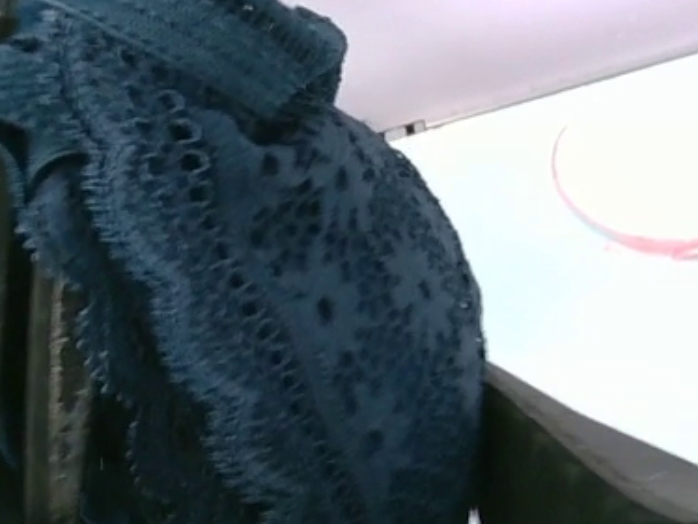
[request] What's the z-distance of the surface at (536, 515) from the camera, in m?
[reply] It's 0.110 m away.
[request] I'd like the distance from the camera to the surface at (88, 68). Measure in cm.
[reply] It's about 8.2 cm away.
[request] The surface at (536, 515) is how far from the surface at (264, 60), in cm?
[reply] It's about 7.6 cm.
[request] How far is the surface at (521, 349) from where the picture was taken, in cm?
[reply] It's about 51.2 cm away.
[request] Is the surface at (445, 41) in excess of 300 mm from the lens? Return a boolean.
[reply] True
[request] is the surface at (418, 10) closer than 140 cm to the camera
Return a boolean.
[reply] True
